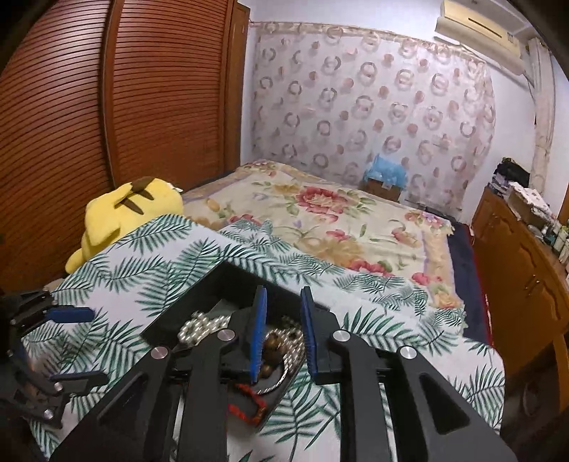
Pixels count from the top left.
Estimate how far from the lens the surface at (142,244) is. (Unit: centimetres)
33.2
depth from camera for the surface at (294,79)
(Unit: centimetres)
163.2
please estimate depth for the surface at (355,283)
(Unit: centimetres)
64.5
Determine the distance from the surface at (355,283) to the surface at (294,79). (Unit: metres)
1.906
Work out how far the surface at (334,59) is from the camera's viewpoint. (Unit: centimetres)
139.6
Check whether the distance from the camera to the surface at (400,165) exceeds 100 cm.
yes
